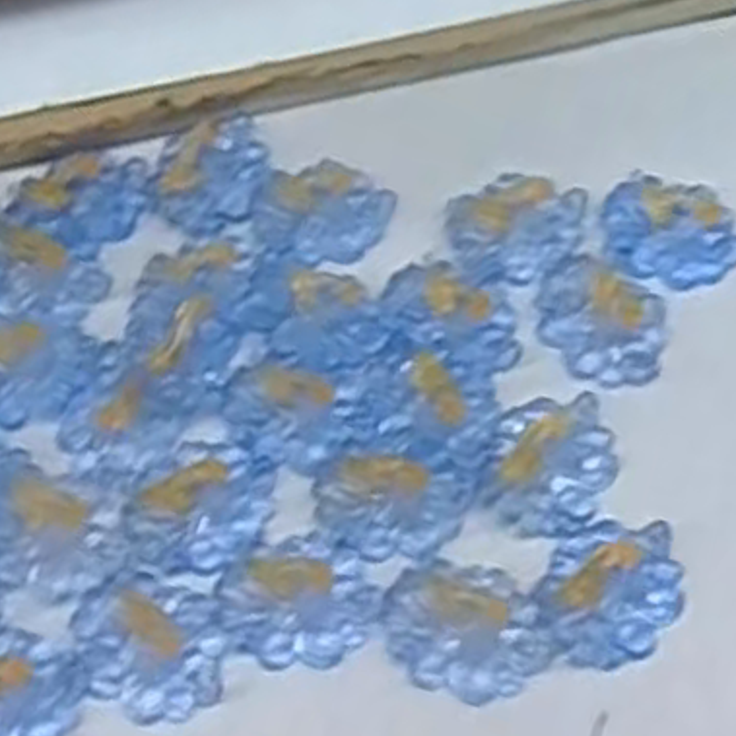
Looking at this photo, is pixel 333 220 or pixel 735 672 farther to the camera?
pixel 333 220

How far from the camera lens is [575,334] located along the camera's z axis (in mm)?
340

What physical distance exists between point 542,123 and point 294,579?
14.7 centimetres

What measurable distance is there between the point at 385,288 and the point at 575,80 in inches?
3.43

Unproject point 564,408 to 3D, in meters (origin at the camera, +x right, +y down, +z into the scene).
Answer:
(0.049, 0.010, 0.327)

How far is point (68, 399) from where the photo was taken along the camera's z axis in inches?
12.97

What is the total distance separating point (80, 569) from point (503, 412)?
0.110 meters

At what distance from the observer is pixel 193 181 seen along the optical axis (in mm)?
353

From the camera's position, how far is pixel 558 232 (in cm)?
35.1

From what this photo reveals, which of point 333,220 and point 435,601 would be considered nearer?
point 435,601

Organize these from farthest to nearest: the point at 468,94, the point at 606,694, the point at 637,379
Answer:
1. the point at 468,94
2. the point at 637,379
3. the point at 606,694

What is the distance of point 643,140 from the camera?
36.5 cm

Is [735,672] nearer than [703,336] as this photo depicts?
Yes

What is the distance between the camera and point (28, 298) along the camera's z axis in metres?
0.340

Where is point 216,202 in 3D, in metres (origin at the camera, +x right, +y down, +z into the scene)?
(-0.041, -0.045, 0.354)

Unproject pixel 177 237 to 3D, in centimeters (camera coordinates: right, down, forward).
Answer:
(-5.1, -3.5, 34.9)

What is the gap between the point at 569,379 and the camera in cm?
33.4

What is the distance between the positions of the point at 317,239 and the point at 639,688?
0.141 meters

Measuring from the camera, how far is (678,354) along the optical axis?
0.339 meters

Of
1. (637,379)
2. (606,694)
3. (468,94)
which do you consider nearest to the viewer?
(606,694)

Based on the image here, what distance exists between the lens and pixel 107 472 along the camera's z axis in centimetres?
32.1

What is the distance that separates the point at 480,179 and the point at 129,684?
0.531 feet

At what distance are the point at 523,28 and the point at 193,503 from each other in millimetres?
161
